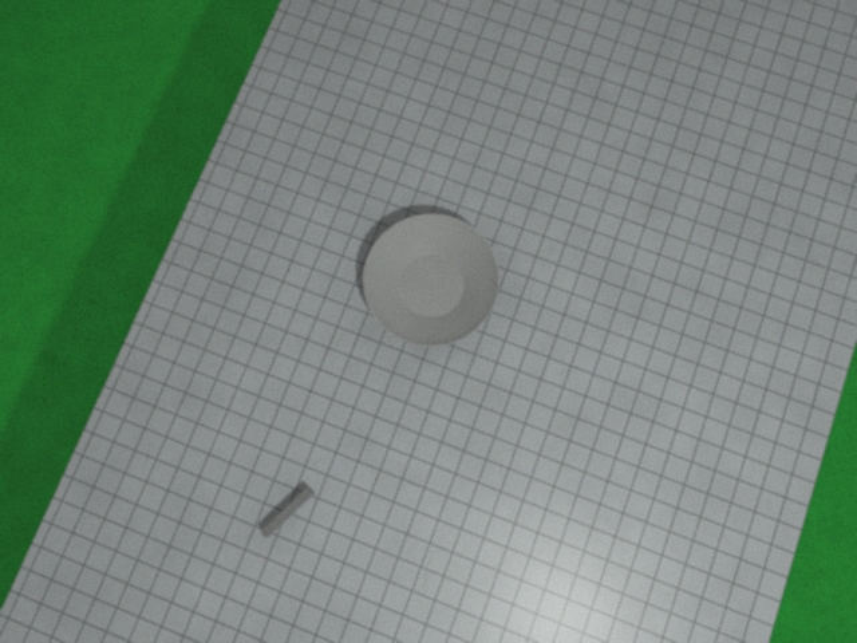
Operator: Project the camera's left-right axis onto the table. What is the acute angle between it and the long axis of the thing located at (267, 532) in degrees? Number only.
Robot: 44
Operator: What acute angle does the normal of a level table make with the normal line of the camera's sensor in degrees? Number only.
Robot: 10
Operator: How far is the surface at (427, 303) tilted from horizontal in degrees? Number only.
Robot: 0
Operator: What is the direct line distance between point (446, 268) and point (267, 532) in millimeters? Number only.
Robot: 333
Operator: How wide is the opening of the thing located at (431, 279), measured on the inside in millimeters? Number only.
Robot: 140
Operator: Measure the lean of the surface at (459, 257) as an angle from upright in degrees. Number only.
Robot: 54
